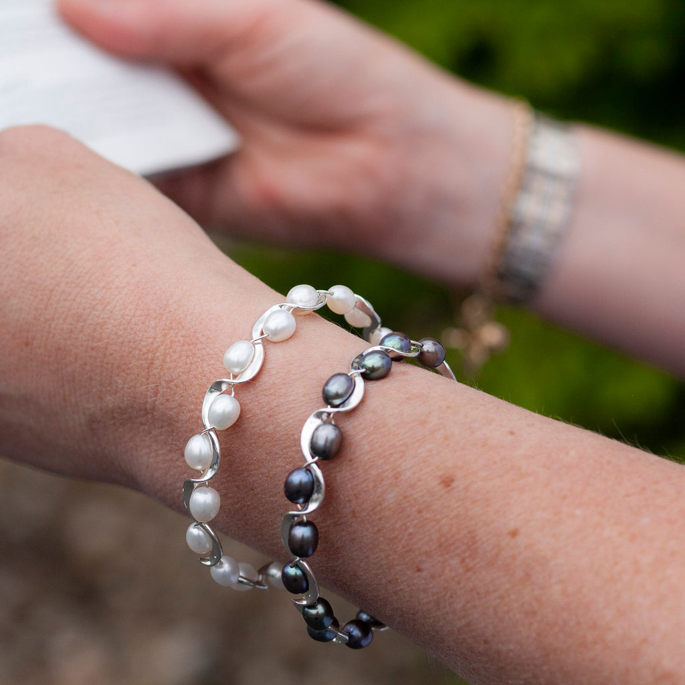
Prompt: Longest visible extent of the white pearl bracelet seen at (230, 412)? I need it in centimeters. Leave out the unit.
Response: 6.1

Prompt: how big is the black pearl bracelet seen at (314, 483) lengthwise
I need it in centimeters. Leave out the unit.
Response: 6.4

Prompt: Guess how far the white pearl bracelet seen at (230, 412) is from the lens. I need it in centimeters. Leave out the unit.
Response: 19.2

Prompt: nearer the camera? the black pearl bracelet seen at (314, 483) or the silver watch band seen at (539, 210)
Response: black pearl bracelet

